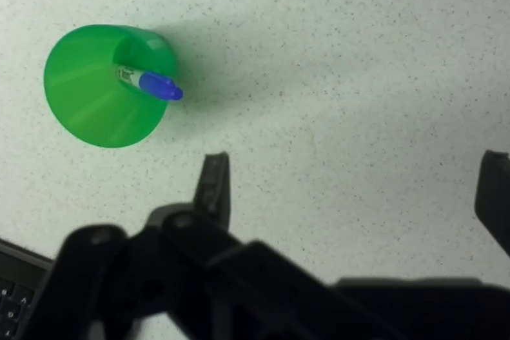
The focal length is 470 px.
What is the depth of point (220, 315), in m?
0.098
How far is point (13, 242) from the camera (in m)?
0.437
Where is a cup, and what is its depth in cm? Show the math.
Location: (95, 102)
Endpoints: (112, 25), (112, 148)
Span in the image = 148 - 25 = 123 px
Actual span ≈ 7.8 cm
Depth = focal length · actual span / span in the image = 470 · 7.8 / 123 = 29.8 cm
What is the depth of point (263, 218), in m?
0.403
